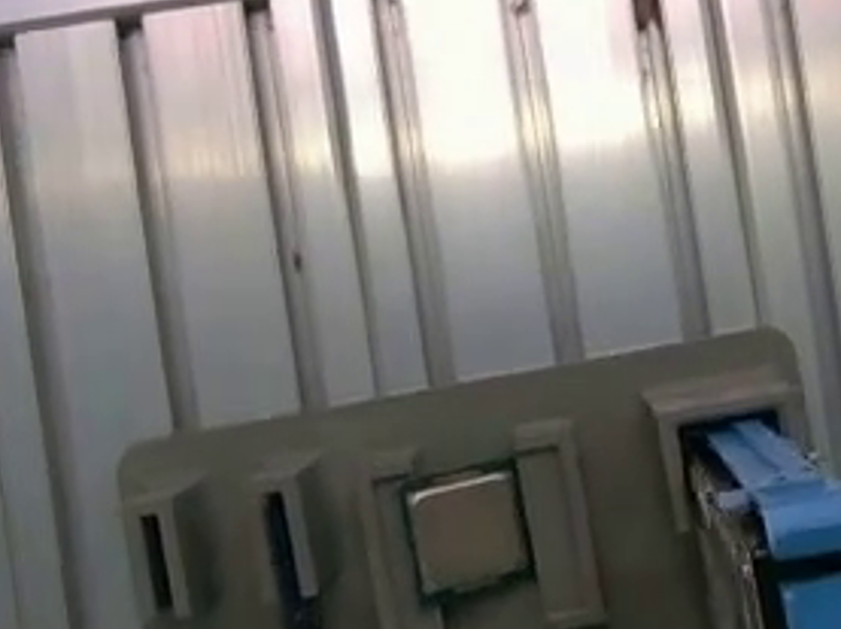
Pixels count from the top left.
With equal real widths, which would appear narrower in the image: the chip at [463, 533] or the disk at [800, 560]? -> The chip
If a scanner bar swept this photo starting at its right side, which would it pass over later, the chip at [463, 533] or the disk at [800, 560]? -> The chip
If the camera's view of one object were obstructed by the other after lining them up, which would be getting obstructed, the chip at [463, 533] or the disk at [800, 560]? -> The chip
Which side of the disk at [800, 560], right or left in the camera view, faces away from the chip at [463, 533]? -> Right
